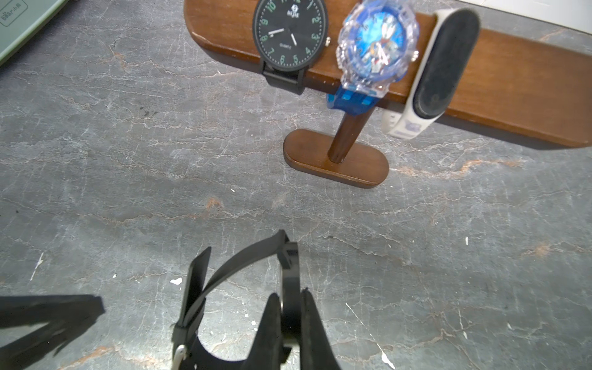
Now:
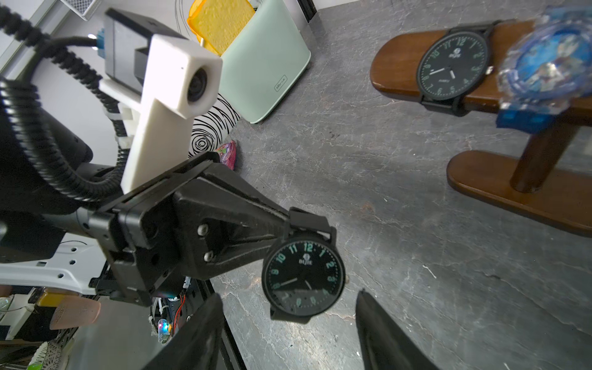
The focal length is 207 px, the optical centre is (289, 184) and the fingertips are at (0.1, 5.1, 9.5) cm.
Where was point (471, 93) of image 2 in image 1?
[313, 67]
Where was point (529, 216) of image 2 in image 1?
[341, 181]
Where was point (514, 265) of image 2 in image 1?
[339, 222]
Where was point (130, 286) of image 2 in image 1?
out of view
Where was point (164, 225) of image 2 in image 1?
out of view
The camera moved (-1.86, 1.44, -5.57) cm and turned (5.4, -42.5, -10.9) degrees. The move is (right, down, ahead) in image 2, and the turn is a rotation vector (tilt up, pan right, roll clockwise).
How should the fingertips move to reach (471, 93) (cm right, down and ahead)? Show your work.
Same point in image 1: (313, 67)
Lens distortion: small
With the camera's turn undone = (313, 67) rotated by (-5.4, 42.5, 10.9) degrees = (557, 64)
Disparity in x = 557 − 471 = 86 px
Pixels from centre = 557 − 289 = 268 px
Depth = (focal length × move right − pixels from centre × move ahead) / disparity = (207 × (-1.86) − 268 × (-5.57)) / 86 = (-385.02 − (-1492.76)) / 86 = 1107.74 / 86 = 12.9 cm
Right of the camera ≈ 11.4 cm
Down from the camera ≈ -5.2 cm
From the fingertips = (right, down, depth) − fingertips = (11.4, -5.2, 12.9) − (0.1, 5.1, 9.5) = (11.3, -10.3, 3.4) cm
Between the fingers? no
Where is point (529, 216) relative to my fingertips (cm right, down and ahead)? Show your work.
Same point in image 1: (341, 181)
Lens distortion: small
With the camera's turn undone = (341, 181) rotated by (-5.4, 42.5, 10.9) degrees = (600, 248)
Disparity in x = 600 − 529 = 71 px
Pixels from centre = 600 − 289 = 311 px
Depth = (focal length × move right − pixels from centre × move ahead) / disparity = (207 × (-1.86) − 311 × (-5.57)) / 71 = (-385.02 − (-1732.27)) / 71 = 1347.25 / 71 = 19.0 cm
Right of the camera ≈ 22.1 cm
Down from the camera ≈ 2.8 cm
From the fingertips = (right, down, depth) − fingertips = (22.1, 2.8, 19.0) − (0.1, 5.1, 9.5) = (22.0, -2.3, 9.5) cm
Between the fingers? no
